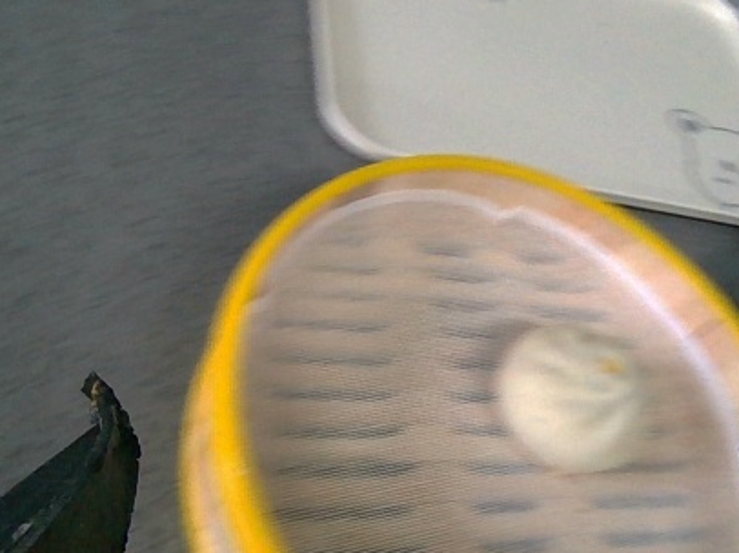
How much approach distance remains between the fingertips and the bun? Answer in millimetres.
about 126 millimeters
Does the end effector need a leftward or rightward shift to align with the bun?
right
